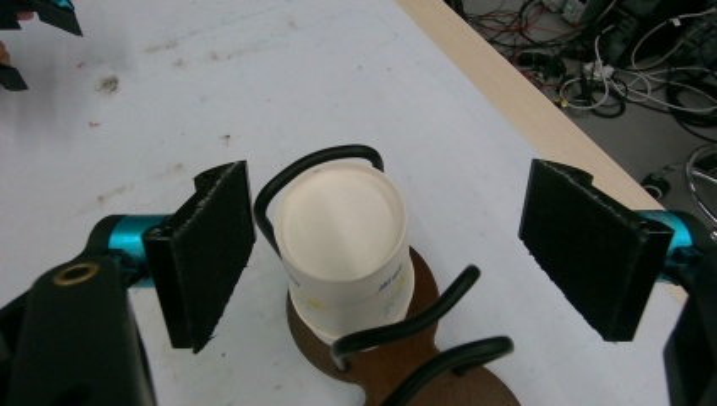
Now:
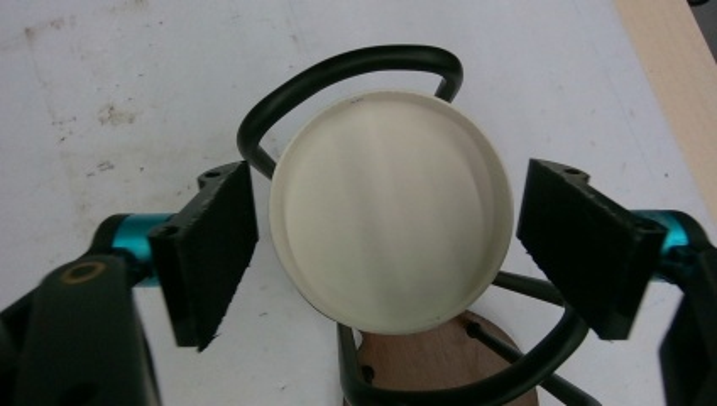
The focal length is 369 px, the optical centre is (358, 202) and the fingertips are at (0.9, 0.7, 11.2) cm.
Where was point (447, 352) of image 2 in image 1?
[441, 396]
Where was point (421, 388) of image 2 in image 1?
out of view
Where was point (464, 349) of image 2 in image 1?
[455, 390]
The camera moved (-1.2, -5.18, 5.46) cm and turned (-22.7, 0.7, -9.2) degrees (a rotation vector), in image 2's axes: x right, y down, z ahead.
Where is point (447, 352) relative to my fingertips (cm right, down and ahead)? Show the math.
Same point in image 1: (441, 396)
Lens distortion: small
Without the rotation = (441, 396) rotated by (22.7, -0.7, 9.2) degrees = (410, 244)
Parallax in y = 244 − 352 = -108 px
Pixels from centre = 244 − 202 = 42 px
Depth = (focal length × move down − pixels from centre × move ahead) ÷ parallax = (369 × (-5.18) − 42 × 5.46) ÷ (-108) = (-1911.42 − 229.32) ÷ (-108) = -2140.74 ÷ (-108) = 19.8 cm
Right of the camera = (x − centre x) × depth ÷ focal length = (447 − 358) × 19.8 ÷ 369 = 4.8 cm
Down from the camera = (y − centre y) × depth ÷ focal length = (352 − 202) × 19.8 ÷ 369 = 8.0 cm
From the fingertips = (right, down, depth) − fingertips = (4.8, 8.0, 19.8) − (0.9, 0.7, 11.2) = (3.9, 7.3, 8.6) cm
Would closing now pinch that exact spot? no
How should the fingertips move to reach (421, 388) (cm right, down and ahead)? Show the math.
Same point in image 1: out of view, so can't triangulate
Depth ≈ 19.8 cm
Right of the camera = (x − centre x) × depth ÷ focal length = (421 − 358) × 19.8 ÷ 369 = 3.4 cm
Down from the camera = (y − centre y) × depth ÷ focal length = (388 − 202) × 19.8 ÷ 369 = 10.0 cm
From the fingertips = (right, down, depth) − fingertips = (3.4, 10.0, 19.8) − (0.9, 0.7, 11.2) = (2.5, 9.3, 8.6) cm
Would closing now pinch that exact spot? no
